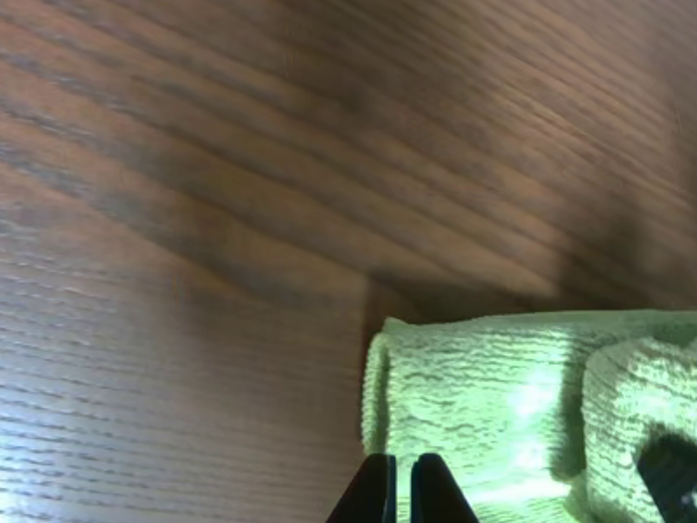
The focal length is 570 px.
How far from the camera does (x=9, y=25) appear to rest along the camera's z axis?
0.16 meters

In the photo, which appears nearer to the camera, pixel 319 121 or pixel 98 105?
pixel 98 105

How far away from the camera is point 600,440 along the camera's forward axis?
0.17m

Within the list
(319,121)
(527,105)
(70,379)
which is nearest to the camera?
(70,379)

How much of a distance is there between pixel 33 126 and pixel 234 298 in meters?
0.07

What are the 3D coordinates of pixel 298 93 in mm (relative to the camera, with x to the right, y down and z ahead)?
(-16, -54, 187)

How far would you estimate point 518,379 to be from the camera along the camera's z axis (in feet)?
0.57

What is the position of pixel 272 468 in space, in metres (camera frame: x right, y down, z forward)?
(-0.025, 0.069, 0.189)

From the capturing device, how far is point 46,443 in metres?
0.17

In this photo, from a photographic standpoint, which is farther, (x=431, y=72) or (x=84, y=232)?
(x=431, y=72)

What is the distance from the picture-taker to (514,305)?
0.721 feet

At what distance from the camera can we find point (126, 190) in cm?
17.0

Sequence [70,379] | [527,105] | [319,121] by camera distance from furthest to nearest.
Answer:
[527,105]
[319,121]
[70,379]

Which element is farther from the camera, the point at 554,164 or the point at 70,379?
the point at 554,164

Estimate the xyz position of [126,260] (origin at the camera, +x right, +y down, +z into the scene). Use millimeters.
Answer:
(-64, 0, 171)

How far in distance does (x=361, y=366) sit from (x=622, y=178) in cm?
14.1

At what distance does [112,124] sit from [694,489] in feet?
0.63

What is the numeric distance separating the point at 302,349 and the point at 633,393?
0.10m

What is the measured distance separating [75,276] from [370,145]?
99 millimetres

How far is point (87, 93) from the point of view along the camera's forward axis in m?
0.17

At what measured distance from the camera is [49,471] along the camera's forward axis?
0.544 feet

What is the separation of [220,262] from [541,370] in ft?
0.35

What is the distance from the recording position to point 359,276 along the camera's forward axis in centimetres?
19.6
